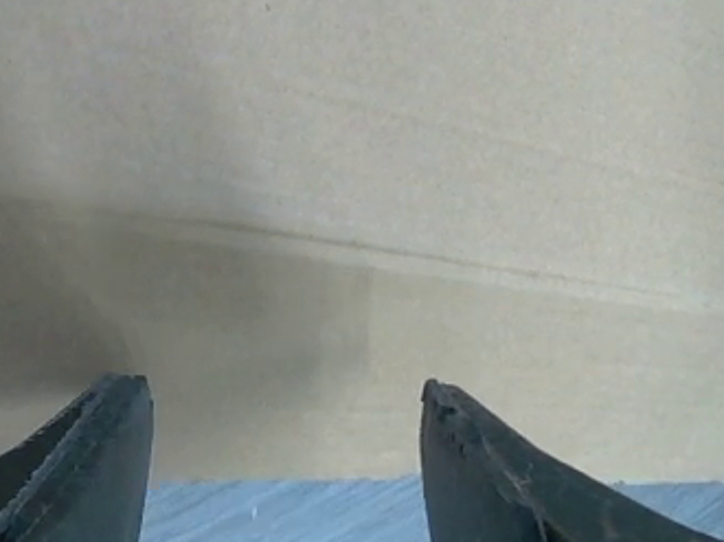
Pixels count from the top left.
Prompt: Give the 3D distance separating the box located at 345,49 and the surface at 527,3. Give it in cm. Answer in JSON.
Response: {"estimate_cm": 4.0}

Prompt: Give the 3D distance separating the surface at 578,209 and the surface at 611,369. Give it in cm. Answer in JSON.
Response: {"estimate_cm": 4.5}

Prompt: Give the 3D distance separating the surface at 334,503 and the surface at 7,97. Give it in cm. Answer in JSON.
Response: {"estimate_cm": 15.4}

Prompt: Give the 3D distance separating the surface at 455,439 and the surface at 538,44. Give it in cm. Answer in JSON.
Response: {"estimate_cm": 8.6}

